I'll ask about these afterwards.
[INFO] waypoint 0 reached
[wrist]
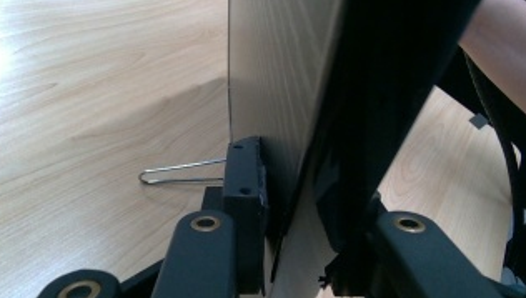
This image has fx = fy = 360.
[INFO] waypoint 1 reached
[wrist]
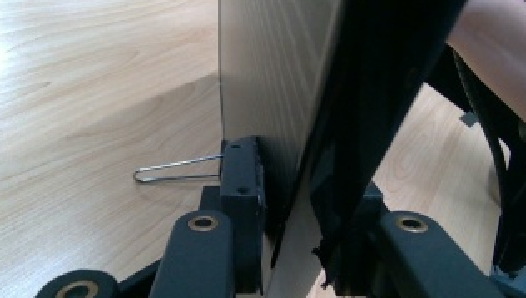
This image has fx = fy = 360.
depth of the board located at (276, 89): 3 inches.
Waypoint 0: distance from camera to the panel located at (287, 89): 3 inches.
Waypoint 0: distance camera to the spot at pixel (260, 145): 5 inches.
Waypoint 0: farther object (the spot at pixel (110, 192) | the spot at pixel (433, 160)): The spot at pixel (433, 160).
